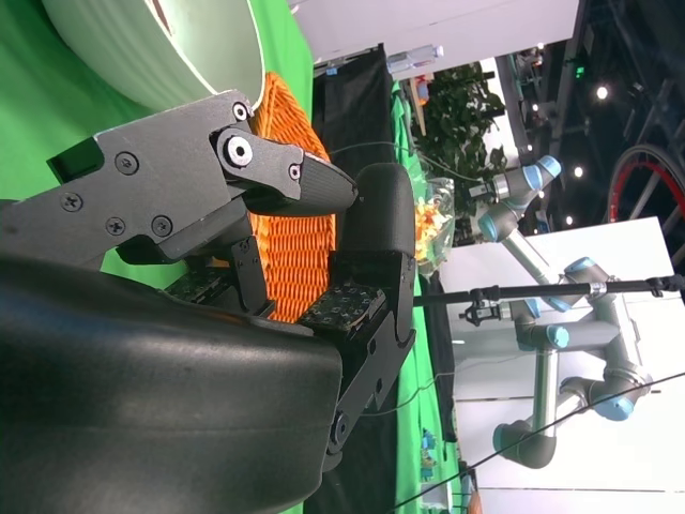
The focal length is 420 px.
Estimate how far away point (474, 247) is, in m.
2.083
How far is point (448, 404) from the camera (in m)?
1.285
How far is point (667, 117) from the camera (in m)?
3.980
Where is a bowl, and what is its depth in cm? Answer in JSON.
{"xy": [169, 54], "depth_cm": 25.3}
